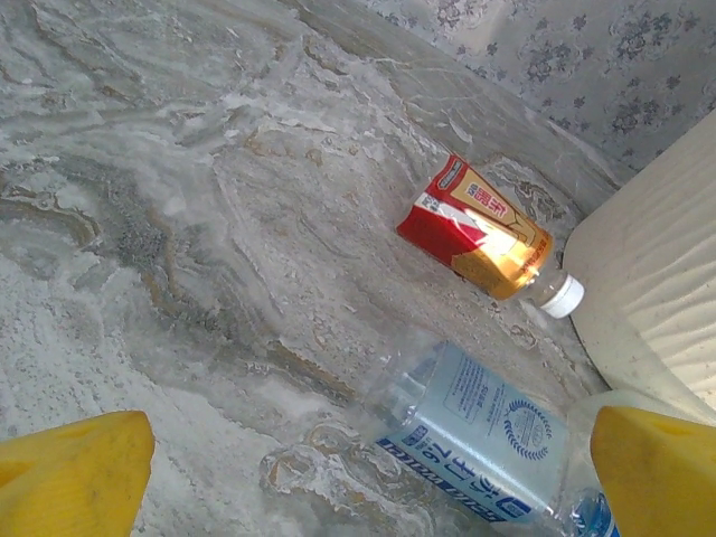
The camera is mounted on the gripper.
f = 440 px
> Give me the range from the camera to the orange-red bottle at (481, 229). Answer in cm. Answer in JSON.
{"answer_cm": 27.8}
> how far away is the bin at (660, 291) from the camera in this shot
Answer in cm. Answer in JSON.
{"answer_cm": 27.3}
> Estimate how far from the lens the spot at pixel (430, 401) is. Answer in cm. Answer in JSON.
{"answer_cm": 20.3}
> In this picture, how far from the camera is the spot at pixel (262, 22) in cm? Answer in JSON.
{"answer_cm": 38.1}
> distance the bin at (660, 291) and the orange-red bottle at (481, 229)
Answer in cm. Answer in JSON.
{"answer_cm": 11.8}
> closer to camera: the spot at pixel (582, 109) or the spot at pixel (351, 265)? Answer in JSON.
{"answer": "spot at pixel (351, 265)"}
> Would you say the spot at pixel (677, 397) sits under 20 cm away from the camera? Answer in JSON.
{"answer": false}
